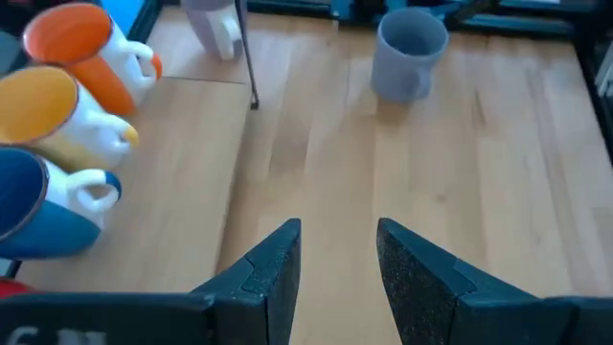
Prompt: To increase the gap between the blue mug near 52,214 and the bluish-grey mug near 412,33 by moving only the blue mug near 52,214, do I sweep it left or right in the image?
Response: left

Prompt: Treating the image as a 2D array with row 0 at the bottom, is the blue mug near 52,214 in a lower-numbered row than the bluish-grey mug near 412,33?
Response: yes

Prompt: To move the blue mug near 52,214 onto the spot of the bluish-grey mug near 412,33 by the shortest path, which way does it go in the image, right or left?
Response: right

